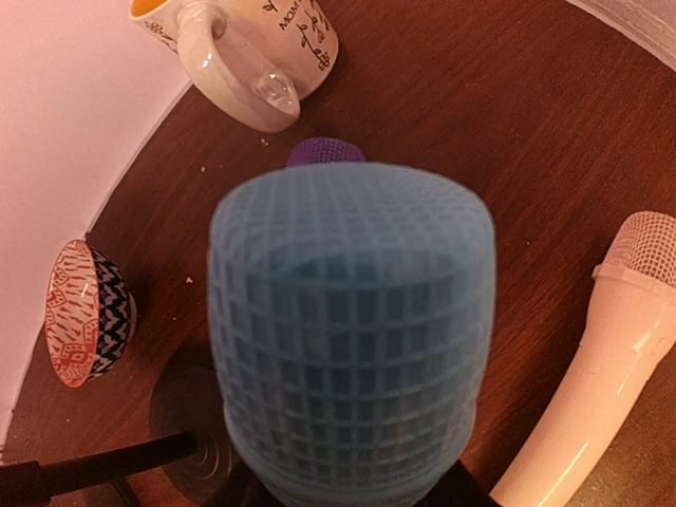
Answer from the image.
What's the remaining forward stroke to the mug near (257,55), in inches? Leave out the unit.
5.6
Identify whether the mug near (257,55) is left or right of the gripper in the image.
left
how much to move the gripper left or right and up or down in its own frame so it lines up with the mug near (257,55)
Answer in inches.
left: 2.0, up: 4.6
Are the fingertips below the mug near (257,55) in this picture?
yes
